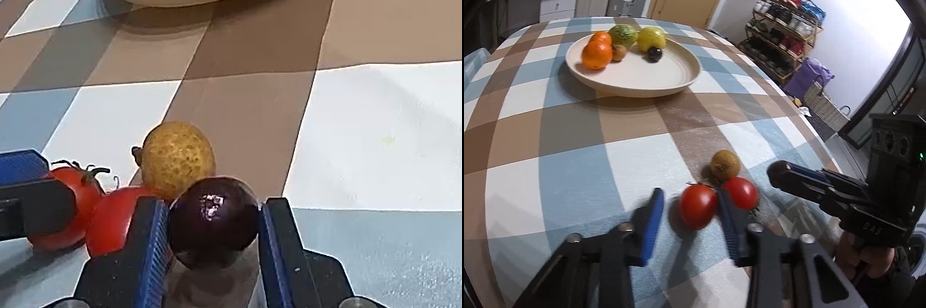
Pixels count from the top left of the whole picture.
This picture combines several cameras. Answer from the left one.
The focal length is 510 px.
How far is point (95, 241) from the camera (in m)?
0.152
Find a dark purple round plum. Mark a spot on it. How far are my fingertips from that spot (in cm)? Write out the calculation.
Where the fingertips would meet: at (213, 231), depth ≈ 12.9 cm
Dark purple round plum: at (213, 221), depth ≈ 12.1 cm
Forward = object depth - fingertip depth = 12.1 - 12.9 = -0.8 cm
Right of the fingertips ≈ 0.0 cm
Down from the fingertips ≈ -0.5 cm
Distance = √(forward² + right² + down²) = √((-0.8)² + 0.0² + (-0.5)²) = 0.9 cm
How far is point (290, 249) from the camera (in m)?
0.098
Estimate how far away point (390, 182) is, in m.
0.149
